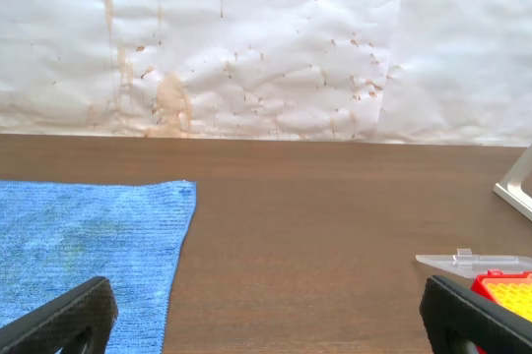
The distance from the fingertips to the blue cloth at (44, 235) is 35.4 centimetres.
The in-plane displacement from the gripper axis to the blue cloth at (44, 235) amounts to 25.5 centimetres to the left and 14.1 centimetres down.
